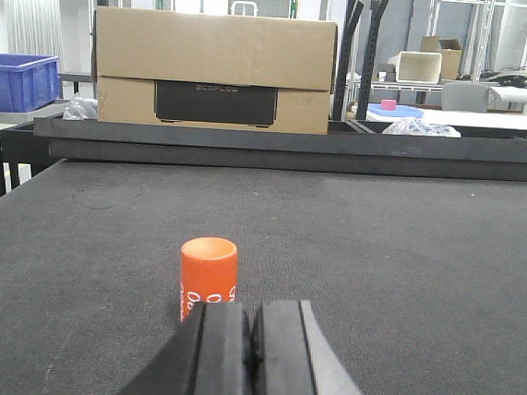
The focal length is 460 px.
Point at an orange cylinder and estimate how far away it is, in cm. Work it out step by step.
Pixel: (209, 277)
Edge pixels: (180, 278), (237, 278)
Apparent size = 237 − 180 = 57 px
Actual size ≈ 4.7 cm
Distance = focal length × actual size ÷ apparent size = 460 × 4.7 ÷ 57 = 37.9 cm
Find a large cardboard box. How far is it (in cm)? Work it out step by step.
Pixel: (215, 70)
Edge pixels: (93, 63), (334, 78)
Apparent size = √((334 − 93)² + (78 − 63)²) = 241 px
Actual size ≈ 45.3 cm
Distance = focal length × actual size ÷ apparent size = 460 × 45.3 ÷ 241 = 86.5 cm
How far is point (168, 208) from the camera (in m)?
0.667
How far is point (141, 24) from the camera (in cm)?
83.6
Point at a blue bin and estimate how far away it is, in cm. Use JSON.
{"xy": [9, 77], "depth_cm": 131.6}
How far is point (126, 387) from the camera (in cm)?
8.0
